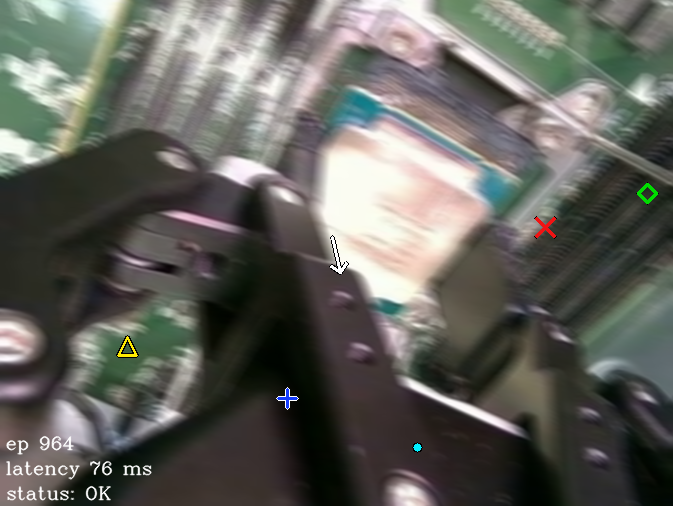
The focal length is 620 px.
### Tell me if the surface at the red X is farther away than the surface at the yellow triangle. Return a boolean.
False

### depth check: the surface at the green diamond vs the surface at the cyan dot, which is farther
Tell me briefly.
The surface at the green diamond is more distant.

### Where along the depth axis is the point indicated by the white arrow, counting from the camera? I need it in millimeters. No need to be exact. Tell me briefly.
Roughly 89 mm.

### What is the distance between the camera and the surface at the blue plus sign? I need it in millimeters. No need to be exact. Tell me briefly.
75 mm, roughly.

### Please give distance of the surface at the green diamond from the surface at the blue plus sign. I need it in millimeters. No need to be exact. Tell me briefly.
roughly 138 mm

